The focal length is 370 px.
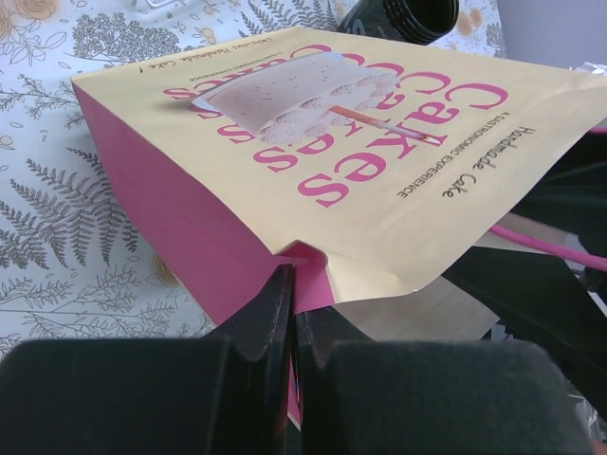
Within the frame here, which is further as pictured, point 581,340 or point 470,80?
point 470,80

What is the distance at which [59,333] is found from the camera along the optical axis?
29.1 centimetres

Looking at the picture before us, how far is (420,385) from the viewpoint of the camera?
31 mm

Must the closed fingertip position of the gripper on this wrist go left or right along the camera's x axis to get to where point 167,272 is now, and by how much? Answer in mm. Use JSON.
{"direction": "left", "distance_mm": 115}

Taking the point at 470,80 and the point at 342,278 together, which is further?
the point at 470,80

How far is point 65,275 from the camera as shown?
0.295 metres

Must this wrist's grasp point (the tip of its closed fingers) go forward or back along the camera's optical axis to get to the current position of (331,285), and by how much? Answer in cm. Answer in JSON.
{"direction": "back", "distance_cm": 4.2}

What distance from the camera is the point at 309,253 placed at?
0.123 metres

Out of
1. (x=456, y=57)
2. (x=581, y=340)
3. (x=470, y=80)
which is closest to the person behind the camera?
(x=581, y=340)

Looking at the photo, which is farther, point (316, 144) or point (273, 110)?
point (273, 110)

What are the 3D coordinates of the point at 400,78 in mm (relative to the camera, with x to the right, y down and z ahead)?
(61, -89, 216)

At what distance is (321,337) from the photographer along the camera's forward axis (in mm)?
79

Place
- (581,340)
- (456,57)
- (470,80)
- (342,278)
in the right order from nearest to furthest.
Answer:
(342,278)
(581,340)
(470,80)
(456,57)

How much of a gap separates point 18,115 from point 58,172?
0.050m

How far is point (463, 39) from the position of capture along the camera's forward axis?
22.85 inches

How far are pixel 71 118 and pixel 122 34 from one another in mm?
90

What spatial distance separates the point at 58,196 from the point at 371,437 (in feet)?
1.096

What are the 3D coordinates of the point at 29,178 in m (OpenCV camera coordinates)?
(-0.207, -0.041, 0.286)

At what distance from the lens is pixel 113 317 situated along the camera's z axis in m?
0.311

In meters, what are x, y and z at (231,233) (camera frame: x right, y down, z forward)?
(-0.026, 0.001, 0.150)

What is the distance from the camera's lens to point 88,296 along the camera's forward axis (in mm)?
303

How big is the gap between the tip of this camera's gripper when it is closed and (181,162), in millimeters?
73

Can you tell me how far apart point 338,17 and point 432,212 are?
1.328ft

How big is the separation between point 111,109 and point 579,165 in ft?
0.797

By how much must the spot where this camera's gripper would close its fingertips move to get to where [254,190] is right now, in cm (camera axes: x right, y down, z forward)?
(-1.5, -3.5, 0.2)

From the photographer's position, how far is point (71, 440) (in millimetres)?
28

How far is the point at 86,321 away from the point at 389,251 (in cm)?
27.7
